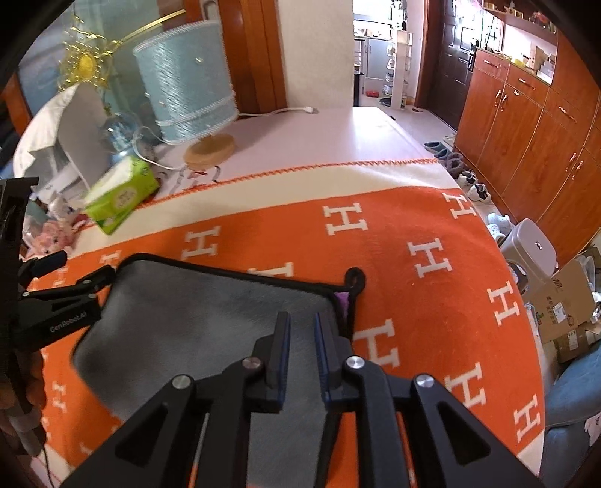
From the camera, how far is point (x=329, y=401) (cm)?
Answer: 6.1 cm
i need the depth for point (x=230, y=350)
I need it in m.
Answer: 0.181 m
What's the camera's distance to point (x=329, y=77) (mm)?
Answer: 402 mm
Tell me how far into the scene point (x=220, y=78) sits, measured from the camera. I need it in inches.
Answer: 9.6 in
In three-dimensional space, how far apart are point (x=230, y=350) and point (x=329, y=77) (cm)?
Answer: 55.3 cm
